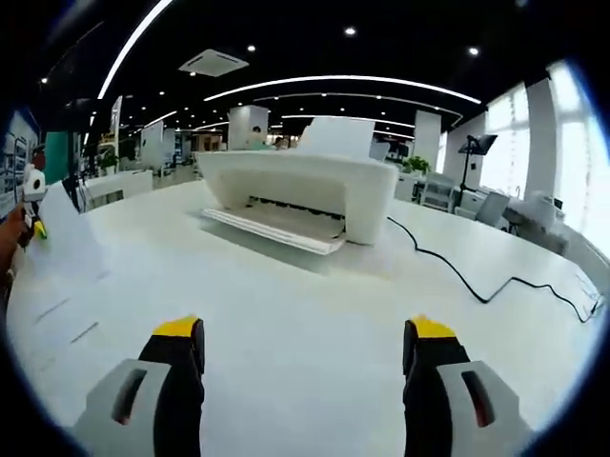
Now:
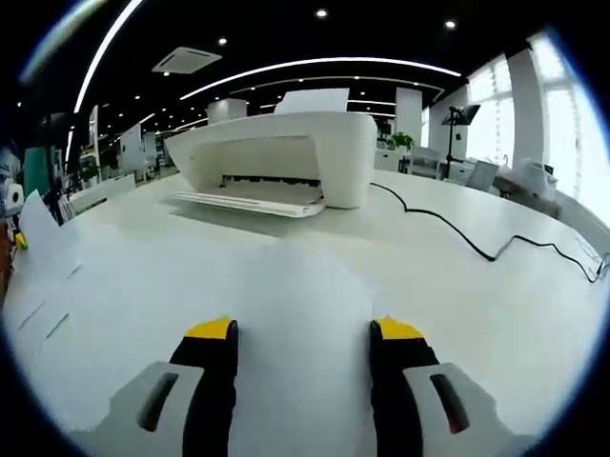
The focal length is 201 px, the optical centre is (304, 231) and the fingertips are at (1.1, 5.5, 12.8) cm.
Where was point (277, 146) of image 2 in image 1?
[308, 181]
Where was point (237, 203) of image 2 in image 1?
[267, 232]
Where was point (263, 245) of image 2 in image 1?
[292, 276]
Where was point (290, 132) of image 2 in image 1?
[320, 173]
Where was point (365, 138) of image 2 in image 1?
[390, 188]
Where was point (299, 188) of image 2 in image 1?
[323, 220]
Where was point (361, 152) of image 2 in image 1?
[384, 201]
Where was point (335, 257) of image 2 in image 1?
[354, 293]
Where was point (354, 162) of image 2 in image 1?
[376, 207]
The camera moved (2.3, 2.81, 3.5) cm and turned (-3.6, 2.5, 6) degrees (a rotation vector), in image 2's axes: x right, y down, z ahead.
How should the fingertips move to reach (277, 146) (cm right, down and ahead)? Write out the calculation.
In image 1: (308, 181)
Lens distortion: too large to triangulate
Depth by eye ≈ 29.6 cm
Right of the camera ≈ -4.2 cm
Down from the camera ≈ -13.5 cm
Offset = (right, down, depth) - fingertips = (-4.2, -13.5, 29.6) - (1.1, 5.5, 12.8) = (-5.3, -19.0, 16.8) cm
Would the fingertips close on that exact spot? no
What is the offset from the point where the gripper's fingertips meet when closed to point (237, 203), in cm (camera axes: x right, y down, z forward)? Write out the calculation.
In image 1: (267, 232)
Lens distortion: too large to triangulate
Depth by eye ≈ 26.1 cm
Right of the camera ≈ -9.0 cm
Down from the camera ≈ -3.9 cm
Offset = (right, down, depth) - fingertips = (-9.0, -3.9, 26.1) - (1.1, 5.5, 12.8) = (-10.1, -9.4, 13.3) cm
Would the fingertips close on that exact spot? no
